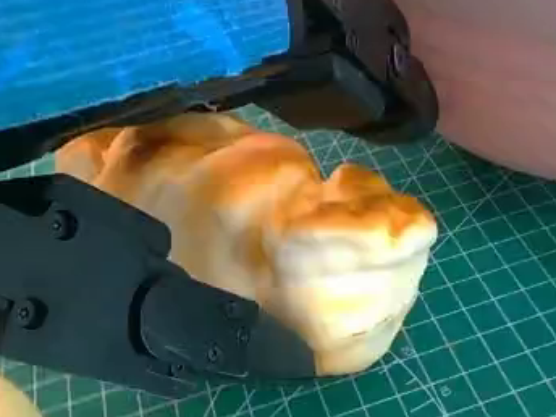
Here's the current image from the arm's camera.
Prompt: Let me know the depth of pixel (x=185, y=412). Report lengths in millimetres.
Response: 168 millimetres

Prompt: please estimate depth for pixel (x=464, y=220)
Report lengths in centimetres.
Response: 20.3 centimetres

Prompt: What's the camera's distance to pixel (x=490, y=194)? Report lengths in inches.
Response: 8.3 inches

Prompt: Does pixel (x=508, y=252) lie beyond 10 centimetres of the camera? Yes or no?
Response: Yes

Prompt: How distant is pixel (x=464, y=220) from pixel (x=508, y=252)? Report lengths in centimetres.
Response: 1.8 centimetres

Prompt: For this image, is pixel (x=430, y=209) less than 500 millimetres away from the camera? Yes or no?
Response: Yes

